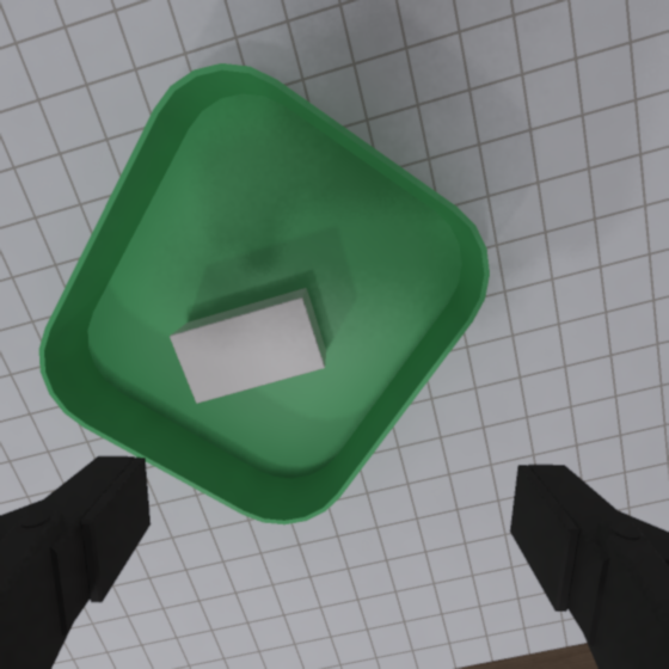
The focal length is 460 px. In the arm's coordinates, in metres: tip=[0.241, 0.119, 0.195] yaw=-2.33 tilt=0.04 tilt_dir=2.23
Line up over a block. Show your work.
Block: pixel (250, 345)
Where the gripper would land: (335, 343)
Offset right in the image: about -0.039 m
Offset up in the image: about 0.006 m
Image right, in the arm's axes = (cos(yaw), sin(yaw)) = (cos(-2.33), sin(-2.33)) = (-0.688, -0.725)
Image up, in the arm's axes = (-sin(yaw), cos(yaw)) = (0.725, -0.688)
Move = offset right * image right + offset up * image up = -0.039 * (-0.688, -0.725) + 0.006 * (0.725, -0.688) = (0.031, 0.024) m
Target = tip + move = (0.241, 0.119) + (0.031, 0.024) = (0.272, 0.143) m
Length of the move = sqrt(0.031^2 + 0.024^2) = 0.039 m
Lined up before the move (within 0.02 m)? 0.039 >= 0.02, so no
